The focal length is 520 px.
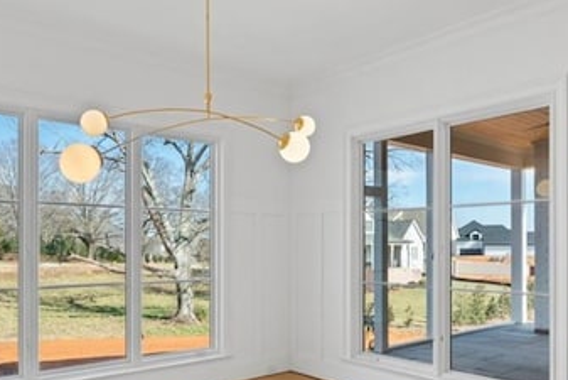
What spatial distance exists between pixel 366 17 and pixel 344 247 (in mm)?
2116

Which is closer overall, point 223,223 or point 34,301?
point 34,301

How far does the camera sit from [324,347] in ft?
17.3

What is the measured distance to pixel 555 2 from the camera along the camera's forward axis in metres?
3.94

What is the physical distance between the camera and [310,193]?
560cm

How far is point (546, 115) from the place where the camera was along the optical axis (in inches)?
160

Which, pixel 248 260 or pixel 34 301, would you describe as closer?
pixel 34 301

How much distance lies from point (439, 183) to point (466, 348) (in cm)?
141

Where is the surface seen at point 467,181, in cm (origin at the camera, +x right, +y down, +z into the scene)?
(152, -5, 451)

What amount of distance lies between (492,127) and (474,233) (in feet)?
2.83

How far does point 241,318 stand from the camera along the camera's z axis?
17.1ft

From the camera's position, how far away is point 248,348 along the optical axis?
5.25 metres

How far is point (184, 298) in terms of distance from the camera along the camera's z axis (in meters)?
4.93

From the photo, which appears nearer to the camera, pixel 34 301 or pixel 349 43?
pixel 34 301

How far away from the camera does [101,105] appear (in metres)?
4.43

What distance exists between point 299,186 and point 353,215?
0.78 meters

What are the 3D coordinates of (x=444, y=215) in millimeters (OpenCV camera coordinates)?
(1355, 236, 4565)

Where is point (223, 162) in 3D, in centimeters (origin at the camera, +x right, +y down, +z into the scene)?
(-63, -26, 526)

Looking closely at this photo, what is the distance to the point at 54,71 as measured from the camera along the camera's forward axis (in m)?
4.21

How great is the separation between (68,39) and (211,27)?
1.19 m

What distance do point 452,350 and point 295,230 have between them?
2061 millimetres
